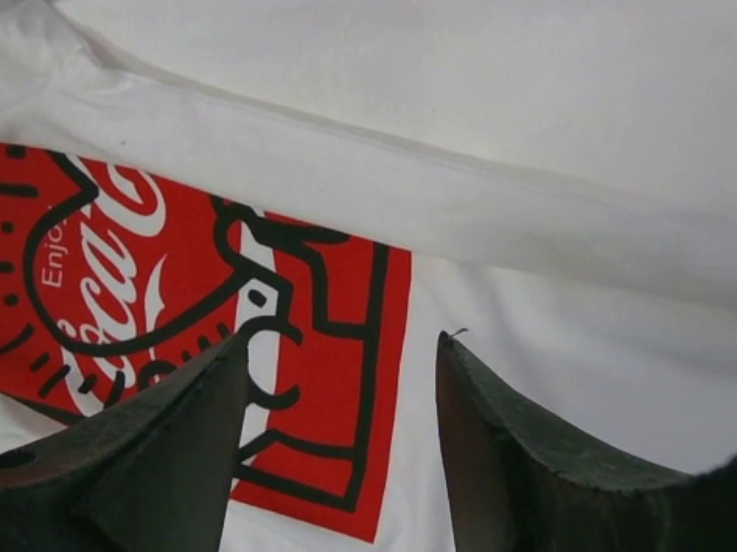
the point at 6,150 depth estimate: 309 millimeters
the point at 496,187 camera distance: 227 millimeters
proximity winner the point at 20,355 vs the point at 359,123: the point at 359,123
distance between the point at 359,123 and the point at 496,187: 58 millimeters
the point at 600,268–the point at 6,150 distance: 290 millimeters
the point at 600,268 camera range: 220 millimeters
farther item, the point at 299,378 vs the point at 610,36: the point at 299,378
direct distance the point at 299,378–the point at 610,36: 182 millimeters
